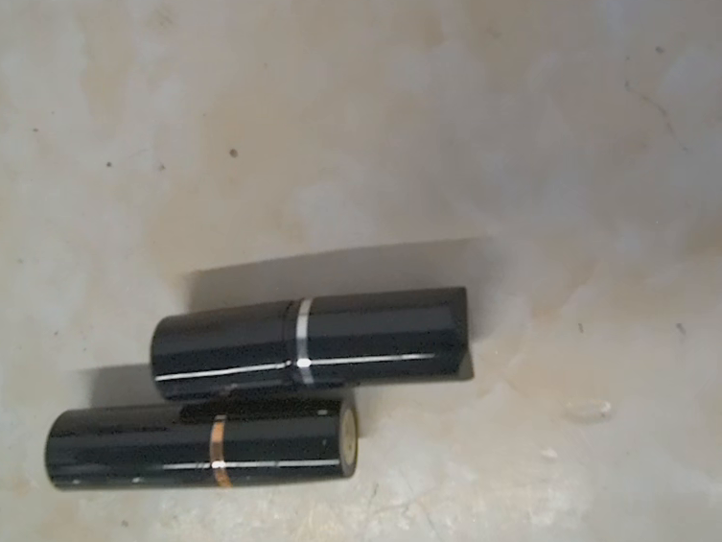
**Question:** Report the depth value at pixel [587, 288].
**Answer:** Maybe 0.148 m.

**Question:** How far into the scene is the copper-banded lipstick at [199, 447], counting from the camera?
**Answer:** I'd estimate 0.157 m.

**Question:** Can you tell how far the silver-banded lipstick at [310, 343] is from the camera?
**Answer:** It's 0.145 m away.

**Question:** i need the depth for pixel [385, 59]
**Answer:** I'd estimate 0.146 m.

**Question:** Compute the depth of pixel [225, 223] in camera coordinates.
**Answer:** 0.163 m from the camera.

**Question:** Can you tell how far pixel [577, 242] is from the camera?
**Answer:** Pixel [577, 242] sits about 0.146 m away.

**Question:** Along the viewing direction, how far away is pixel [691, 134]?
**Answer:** 0.136 m or so.

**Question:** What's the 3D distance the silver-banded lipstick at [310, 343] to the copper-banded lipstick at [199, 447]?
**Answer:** About 0.038 m.

